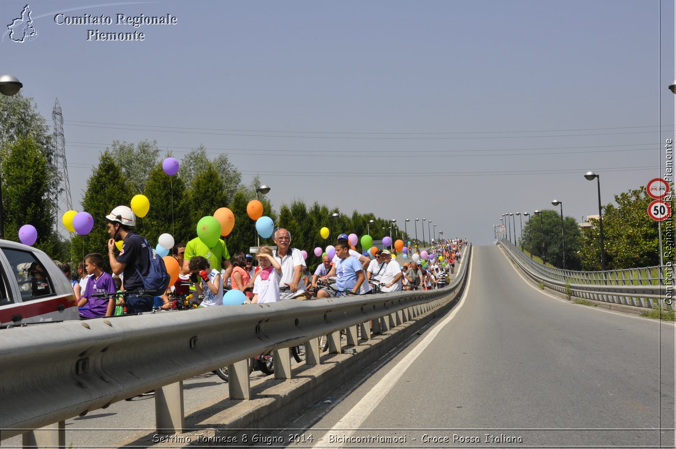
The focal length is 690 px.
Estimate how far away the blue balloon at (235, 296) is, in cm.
996.1
